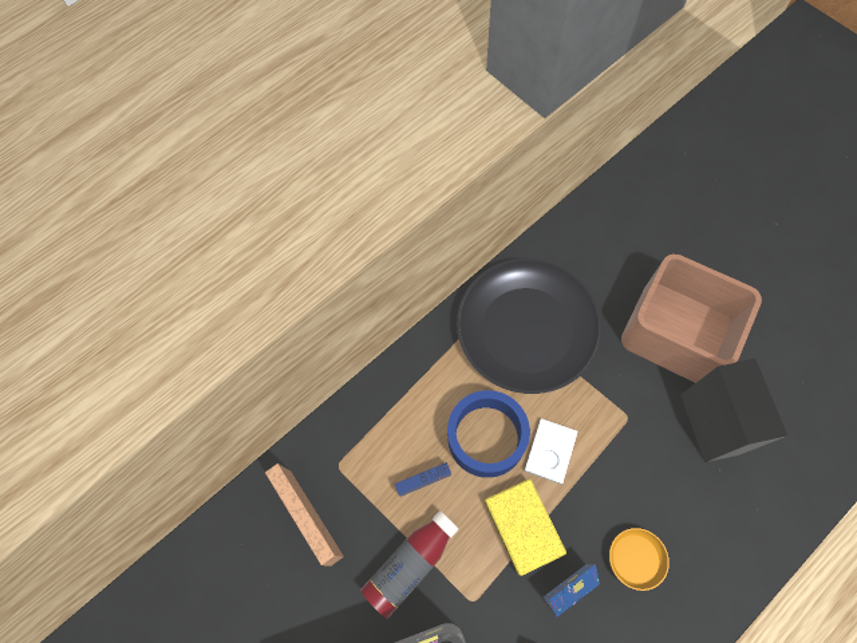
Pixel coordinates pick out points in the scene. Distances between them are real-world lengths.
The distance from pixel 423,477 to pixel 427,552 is 0.083 meters.
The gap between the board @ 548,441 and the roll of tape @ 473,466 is 0.007 meters.
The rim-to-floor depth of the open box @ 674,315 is 0.074 meters.
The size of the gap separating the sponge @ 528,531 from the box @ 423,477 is 0.050 meters.
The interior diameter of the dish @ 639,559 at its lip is 0.062 meters.
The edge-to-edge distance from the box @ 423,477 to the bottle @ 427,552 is 0.034 meters.
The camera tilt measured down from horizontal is 69°.
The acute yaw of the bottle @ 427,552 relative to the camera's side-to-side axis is 47°.
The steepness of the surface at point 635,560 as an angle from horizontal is 0°.
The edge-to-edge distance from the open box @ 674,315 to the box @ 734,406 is 0.007 meters.
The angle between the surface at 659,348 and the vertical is 0°.
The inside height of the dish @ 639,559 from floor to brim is 0.013 meters.
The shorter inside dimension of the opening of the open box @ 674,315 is 0.096 meters.
